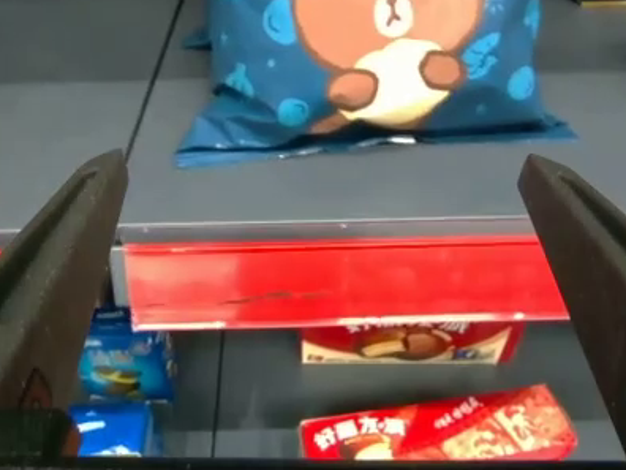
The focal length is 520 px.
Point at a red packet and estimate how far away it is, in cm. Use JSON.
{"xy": [435, 342], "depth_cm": 65.2}
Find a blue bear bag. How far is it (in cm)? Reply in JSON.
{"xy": [375, 11], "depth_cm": 24.1}
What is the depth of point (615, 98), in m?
0.330
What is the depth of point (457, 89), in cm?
26.6
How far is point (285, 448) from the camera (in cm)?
58.9
